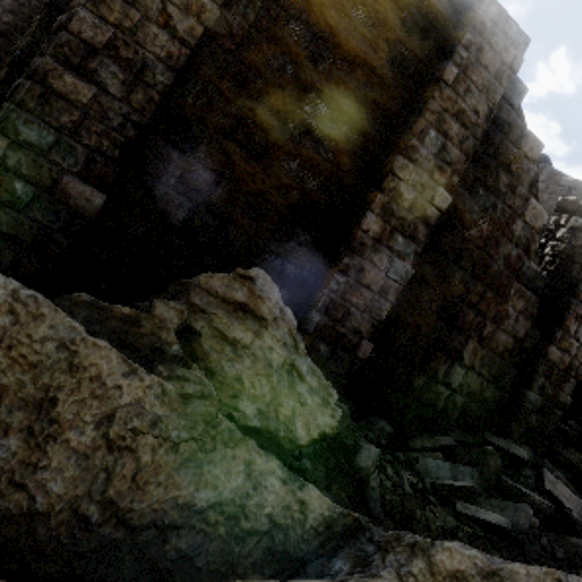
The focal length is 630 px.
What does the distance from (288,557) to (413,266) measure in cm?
504

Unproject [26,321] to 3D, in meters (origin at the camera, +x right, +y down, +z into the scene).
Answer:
(-2.20, 0.21, 5.49)

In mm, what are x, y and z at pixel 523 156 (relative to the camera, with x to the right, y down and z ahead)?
(4229, -2460, 10940)

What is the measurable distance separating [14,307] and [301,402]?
2960mm

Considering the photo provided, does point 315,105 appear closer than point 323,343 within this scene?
Yes

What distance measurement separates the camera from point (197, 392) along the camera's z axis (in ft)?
20.1

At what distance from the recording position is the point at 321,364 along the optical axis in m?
9.58

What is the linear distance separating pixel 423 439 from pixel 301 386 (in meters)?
4.48

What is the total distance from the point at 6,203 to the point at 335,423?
169 inches

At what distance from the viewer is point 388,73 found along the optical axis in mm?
9027

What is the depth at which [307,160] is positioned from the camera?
8.81 metres

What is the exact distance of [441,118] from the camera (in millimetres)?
9373

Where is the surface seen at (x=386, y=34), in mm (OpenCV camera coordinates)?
(1429, -3832, 8818)

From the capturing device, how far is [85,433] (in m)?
5.66

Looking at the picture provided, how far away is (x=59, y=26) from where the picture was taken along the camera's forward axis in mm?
7202

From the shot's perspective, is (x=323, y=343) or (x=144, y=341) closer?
(x=144, y=341)

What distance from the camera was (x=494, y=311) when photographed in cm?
1165

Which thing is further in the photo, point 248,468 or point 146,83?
point 146,83

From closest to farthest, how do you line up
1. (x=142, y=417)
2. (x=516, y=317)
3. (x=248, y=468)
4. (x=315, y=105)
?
(x=142, y=417) → (x=248, y=468) → (x=315, y=105) → (x=516, y=317)

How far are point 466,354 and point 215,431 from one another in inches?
262

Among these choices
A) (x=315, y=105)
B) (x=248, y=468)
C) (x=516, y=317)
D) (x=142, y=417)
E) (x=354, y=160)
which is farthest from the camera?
(x=516, y=317)

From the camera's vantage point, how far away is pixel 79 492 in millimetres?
5600

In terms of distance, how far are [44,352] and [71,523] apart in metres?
1.38
